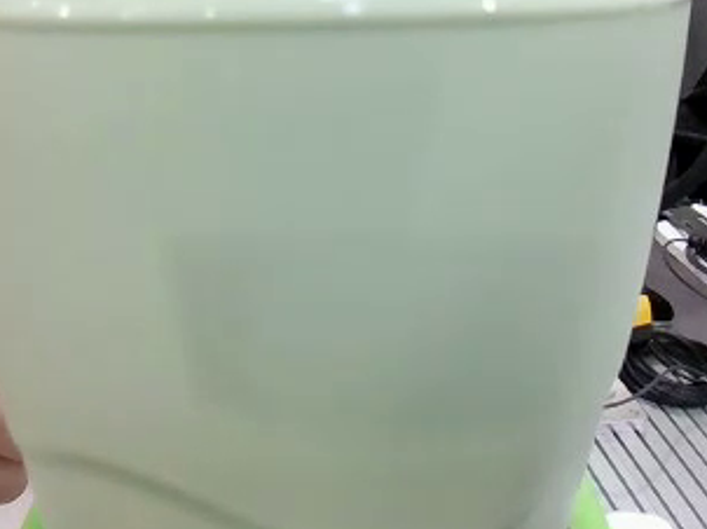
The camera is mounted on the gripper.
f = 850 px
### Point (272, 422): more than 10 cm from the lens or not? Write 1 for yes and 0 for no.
0

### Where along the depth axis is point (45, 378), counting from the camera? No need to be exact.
8 cm.

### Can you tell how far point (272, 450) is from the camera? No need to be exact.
7 cm.

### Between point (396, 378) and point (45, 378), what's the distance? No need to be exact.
3 cm.

